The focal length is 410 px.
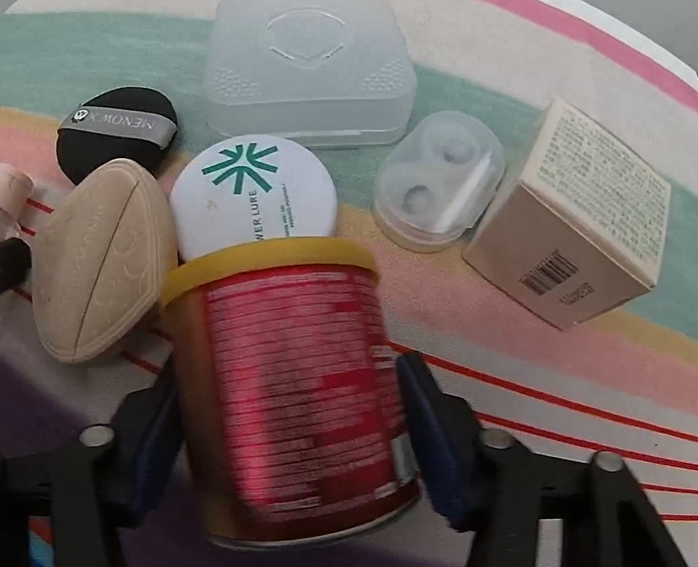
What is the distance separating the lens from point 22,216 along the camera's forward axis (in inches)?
5.29

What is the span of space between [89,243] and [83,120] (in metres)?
0.066

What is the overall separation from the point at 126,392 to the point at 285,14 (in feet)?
0.530

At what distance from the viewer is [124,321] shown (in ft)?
0.342

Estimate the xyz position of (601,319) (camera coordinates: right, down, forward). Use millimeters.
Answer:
(101, 16, 141)

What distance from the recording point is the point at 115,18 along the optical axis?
0.175 metres

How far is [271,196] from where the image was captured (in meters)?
0.127

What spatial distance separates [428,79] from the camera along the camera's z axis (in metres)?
0.169

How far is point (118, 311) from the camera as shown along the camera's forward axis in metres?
0.105

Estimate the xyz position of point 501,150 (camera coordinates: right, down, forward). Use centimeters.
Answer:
(6.1, -5.0, 14.8)

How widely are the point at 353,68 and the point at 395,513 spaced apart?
0.142 m

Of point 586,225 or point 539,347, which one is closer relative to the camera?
point 586,225

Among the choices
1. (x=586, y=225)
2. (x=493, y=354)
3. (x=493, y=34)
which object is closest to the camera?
(x=586, y=225)

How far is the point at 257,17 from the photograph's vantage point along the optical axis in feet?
0.472

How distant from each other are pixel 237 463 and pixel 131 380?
0.225 ft

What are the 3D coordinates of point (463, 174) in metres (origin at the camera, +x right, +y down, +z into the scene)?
(0.041, -0.038, 0.138)

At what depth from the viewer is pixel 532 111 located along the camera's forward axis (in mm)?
169

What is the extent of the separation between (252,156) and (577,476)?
5.22 inches

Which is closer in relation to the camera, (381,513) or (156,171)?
(381,513)

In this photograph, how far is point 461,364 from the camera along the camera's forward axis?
0.433 ft

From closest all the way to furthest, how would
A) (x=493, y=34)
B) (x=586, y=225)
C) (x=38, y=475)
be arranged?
(x=38, y=475) < (x=586, y=225) < (x=493, y=34)

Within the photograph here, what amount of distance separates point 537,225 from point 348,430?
0.240 feet

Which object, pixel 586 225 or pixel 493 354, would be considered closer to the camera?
pixel 586 225
